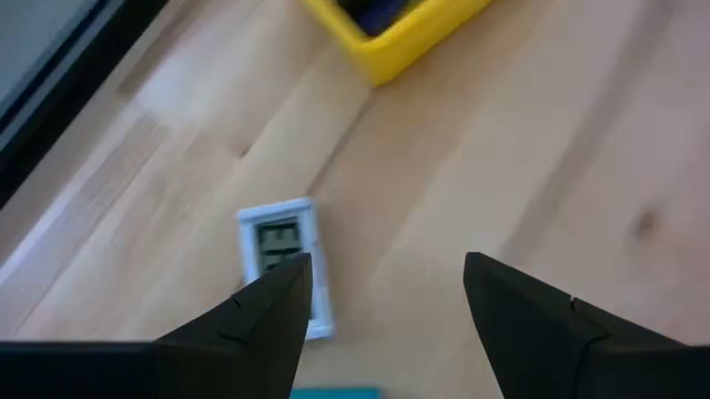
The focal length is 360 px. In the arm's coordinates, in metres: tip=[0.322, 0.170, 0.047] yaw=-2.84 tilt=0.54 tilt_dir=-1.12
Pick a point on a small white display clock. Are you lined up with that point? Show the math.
Small white display clock: pixel (277, 225)
Spot straight below the gripper: (392, 267)
Gap right in the picture ≈ -0.052 m
Gap up in the picture ≈ 0.018 m
Picture right, in the arm's axes = (cos(yaw), sin(yaw)) = (cos(-2.84), sin(-2.84)) = (-0.955, -0.297)
Picture up, in the arm's axes = (-sin(yaw), cos(yaw)) = (0.297, -0.955)
Move = gap right × picture right + gap up × picture up = -0.052 × (-0.955, -0.297) + 0.018 × (0.297, -0.955) = (0.055, -0.002) m
Target = tip + move = (0.322, 0.170) + (0.055, -0.002) = (0.377, 0.168) m
Distance to move = √(0.055² + (-0.002)²) = 0.055 m
Lined up (within 0.02 m)? 0.055 ≥ 0.02, so no
